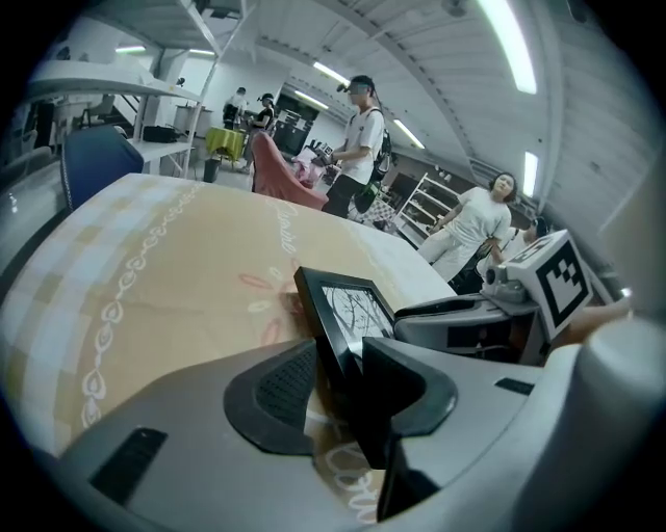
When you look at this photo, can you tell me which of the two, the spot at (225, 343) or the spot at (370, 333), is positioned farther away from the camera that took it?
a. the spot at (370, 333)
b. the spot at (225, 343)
a
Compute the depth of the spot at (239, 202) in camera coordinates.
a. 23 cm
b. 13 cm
a
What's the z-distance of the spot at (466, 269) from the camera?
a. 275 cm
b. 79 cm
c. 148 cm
a
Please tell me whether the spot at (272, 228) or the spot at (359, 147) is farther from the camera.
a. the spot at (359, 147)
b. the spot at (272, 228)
a
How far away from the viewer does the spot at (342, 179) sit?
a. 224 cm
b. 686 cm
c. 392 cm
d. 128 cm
d
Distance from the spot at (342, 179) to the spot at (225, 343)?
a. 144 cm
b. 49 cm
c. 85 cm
a
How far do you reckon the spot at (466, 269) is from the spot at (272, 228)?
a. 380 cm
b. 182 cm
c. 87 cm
a
